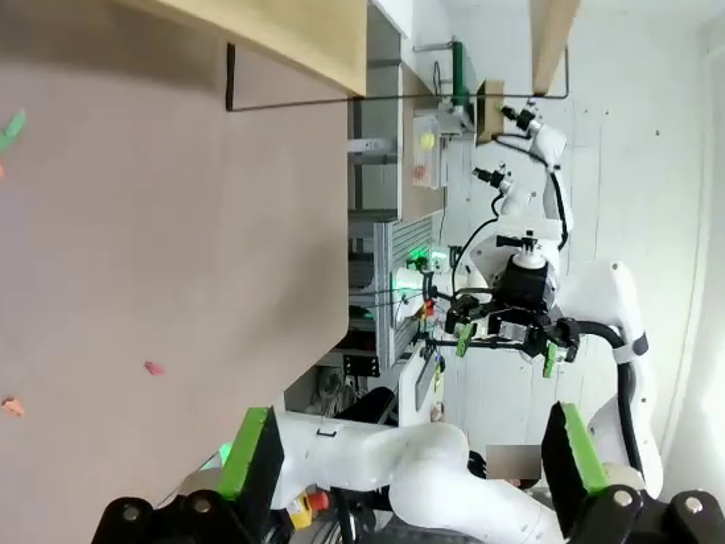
From the lens, pixel (196, 450) is about 20.6 in away.
Comparing how far pixel (272, 357) and pixel (667, 174) are from the camera, the farther is pixel (667, 174).
Pixel (272, 300) appears at a camera distance of 29.2 in.
